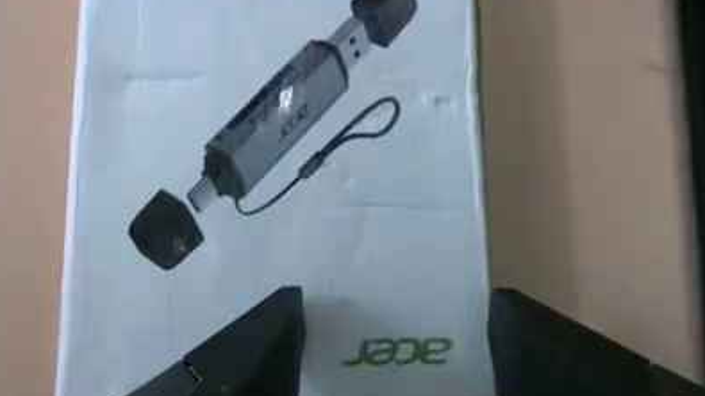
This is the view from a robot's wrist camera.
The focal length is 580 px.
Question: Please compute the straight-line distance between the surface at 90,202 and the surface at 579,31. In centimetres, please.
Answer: 11.2

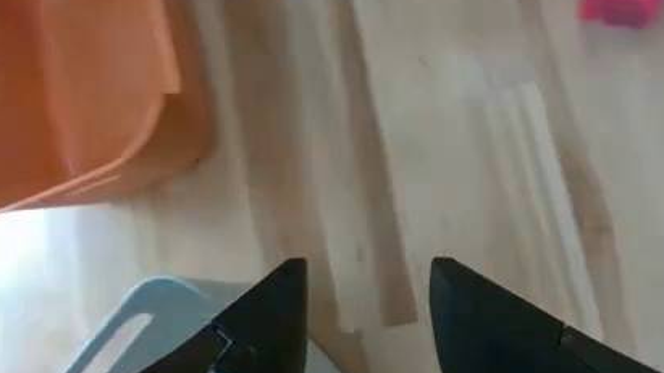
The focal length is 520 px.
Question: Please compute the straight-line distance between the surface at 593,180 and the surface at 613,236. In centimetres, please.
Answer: 2.9

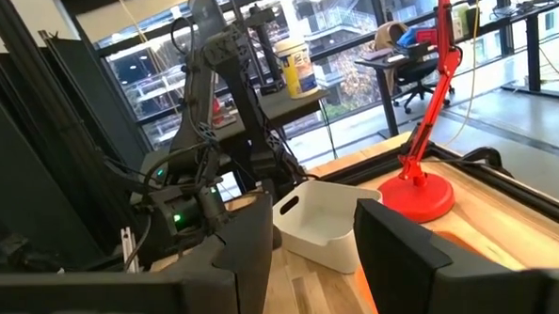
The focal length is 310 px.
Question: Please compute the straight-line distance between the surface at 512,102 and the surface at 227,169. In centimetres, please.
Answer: 317.7

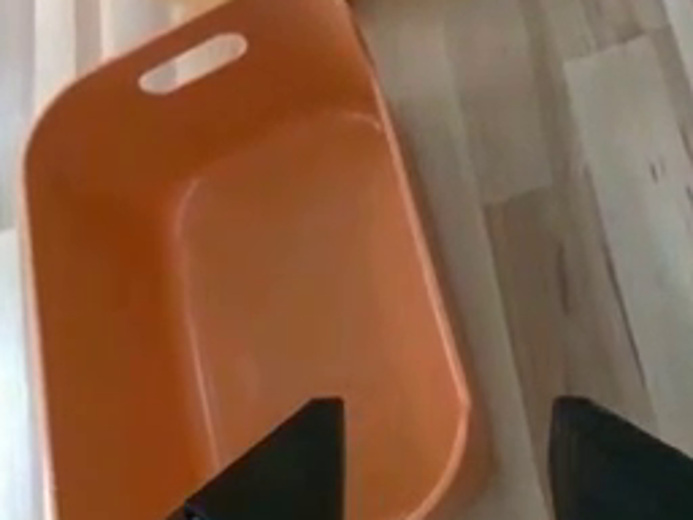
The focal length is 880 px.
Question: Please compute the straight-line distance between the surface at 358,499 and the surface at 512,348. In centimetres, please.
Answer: 8.1

